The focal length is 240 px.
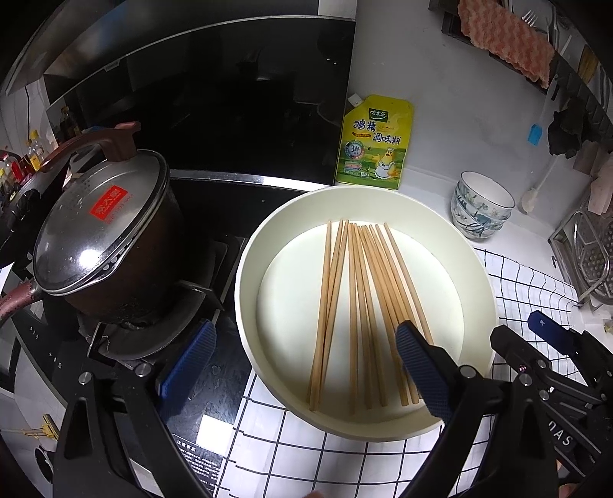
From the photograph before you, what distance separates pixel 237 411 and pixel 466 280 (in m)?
0.315

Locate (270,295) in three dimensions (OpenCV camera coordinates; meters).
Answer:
(-0.040, 0.043, 0.258)

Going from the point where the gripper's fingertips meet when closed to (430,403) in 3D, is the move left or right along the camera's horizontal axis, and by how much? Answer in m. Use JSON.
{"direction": "right", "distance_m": 0.045}

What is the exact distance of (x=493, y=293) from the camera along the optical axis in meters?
0.209

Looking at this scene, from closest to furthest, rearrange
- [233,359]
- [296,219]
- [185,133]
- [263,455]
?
1. [263,455]
2. [233,359]
3. [296,219]
4. [185,133]

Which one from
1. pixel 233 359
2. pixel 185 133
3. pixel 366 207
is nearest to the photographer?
pixel 233 359

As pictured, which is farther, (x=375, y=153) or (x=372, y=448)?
(x=375, y=153)

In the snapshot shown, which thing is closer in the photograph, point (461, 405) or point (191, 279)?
point (461, 405)

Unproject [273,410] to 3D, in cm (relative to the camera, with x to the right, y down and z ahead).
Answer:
(-3.3, 15.6, 20.1)

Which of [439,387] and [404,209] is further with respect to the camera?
[404,209]

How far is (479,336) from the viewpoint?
0.676 feet

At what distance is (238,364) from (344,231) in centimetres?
21.2

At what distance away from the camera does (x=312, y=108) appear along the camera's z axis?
29.2 centimetres

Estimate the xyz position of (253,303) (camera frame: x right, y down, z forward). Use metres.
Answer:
(-0.055, 0.049, 0.240)

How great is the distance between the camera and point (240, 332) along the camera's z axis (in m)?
0.175

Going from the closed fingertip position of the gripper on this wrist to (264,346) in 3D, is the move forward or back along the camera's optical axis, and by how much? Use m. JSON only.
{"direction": "forward", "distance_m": 0.094}

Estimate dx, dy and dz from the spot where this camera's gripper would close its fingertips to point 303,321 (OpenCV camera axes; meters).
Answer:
(-0.003, 0.034, 0.113)

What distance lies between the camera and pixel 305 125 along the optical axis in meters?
0.315

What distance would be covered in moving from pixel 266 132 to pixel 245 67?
0.383ft

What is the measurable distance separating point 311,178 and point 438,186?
26.8 centimetres

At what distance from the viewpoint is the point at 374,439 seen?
0.129 meters

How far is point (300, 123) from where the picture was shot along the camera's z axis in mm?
315

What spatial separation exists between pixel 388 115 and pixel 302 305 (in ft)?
1.122

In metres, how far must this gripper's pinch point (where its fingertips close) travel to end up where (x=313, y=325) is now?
0.117

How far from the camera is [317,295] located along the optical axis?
0.862 ft

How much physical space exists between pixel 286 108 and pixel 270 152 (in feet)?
0.282

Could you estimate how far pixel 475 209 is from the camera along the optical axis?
305 mm
